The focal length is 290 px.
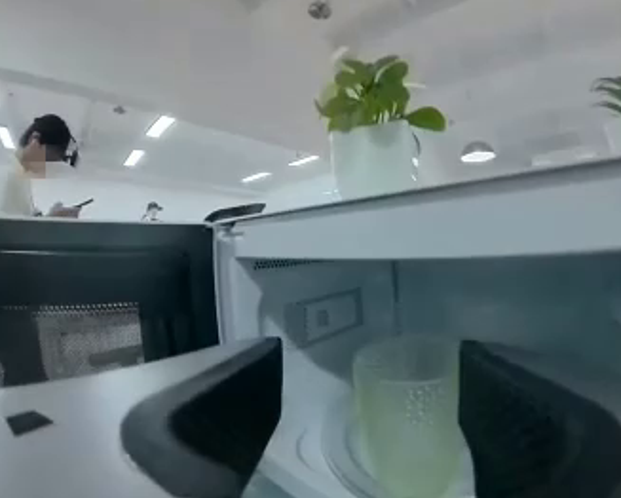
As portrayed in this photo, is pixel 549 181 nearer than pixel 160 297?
Yes

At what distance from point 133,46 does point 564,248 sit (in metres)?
3.096

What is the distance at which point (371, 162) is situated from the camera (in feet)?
0.672

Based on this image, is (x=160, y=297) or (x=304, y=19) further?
(x=304, y=19)

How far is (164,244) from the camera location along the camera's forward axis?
8.92 inches

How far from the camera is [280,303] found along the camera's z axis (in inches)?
11.48

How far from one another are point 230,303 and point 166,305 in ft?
0.173

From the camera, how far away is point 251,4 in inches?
98.90

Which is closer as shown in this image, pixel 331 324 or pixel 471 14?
pixel 331 324

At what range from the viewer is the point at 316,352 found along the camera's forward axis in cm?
33.1

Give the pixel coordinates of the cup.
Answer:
(407, 424)

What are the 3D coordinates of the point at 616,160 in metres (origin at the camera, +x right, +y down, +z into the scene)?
(0.102, -0.027, 0.059)

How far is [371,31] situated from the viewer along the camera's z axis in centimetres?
285.3

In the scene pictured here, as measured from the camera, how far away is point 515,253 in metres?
0.092

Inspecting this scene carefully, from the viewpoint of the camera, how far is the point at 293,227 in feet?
0.622

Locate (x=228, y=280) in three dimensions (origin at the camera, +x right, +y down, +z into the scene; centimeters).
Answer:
(-7.0, 2.7, 25.1)

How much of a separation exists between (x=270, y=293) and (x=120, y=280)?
129 mm

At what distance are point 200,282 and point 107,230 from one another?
8.3 cm
